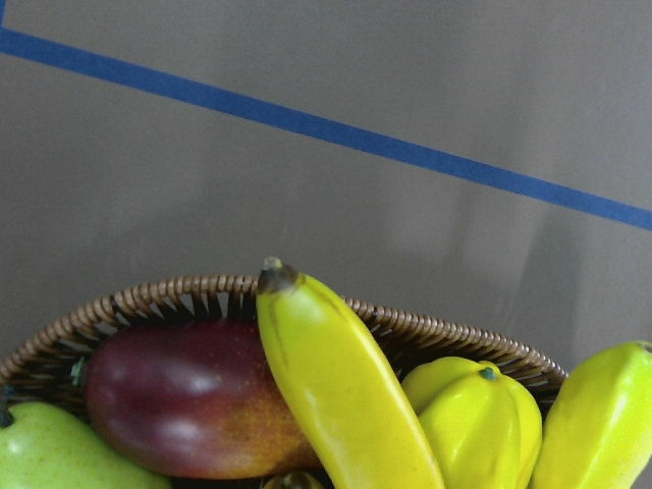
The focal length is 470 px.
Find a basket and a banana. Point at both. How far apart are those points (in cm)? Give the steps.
Basket: at (413, 338), depth ≈ 20.9 cm
Banana: at (338, 384), depth ≈ 14.6 cm
Difference across the image ≈ 3.5 cm
Depth difference = 20.9 − 14.6 = 6.3 cm
Distance = √(difference across the image² + depth difference²) = √(3.5² + 6.3²) = 7.2 cm
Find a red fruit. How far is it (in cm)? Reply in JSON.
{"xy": [184, 397], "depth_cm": 16.8}
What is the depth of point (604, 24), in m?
0.24
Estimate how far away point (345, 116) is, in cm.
22.6
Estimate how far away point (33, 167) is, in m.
0.21
